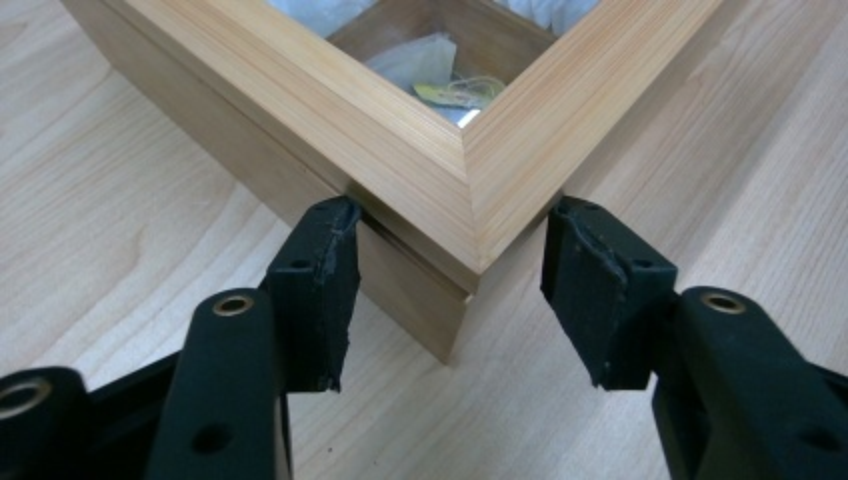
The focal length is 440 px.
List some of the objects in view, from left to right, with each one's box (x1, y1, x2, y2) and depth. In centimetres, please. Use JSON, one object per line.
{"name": "wooden box", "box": [64, 0, 722, 360], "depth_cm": 10.5}
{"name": "clear plastic bag", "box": [364, 34, 456, 92], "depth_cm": 15.0}

